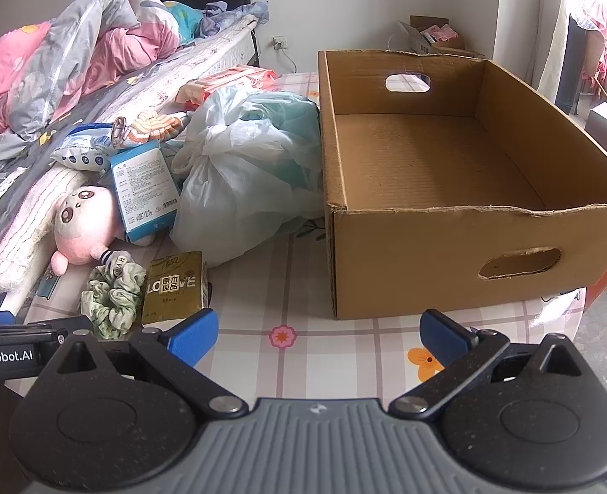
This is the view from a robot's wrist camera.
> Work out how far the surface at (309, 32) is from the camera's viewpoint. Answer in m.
1.70 metres
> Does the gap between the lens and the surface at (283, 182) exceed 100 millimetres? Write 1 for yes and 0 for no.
1
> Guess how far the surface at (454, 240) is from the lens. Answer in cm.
18 centimetres
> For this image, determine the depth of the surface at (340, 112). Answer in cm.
50 centimetres
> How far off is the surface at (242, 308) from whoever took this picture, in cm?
27 centimetres
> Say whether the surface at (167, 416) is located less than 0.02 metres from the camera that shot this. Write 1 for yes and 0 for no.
0
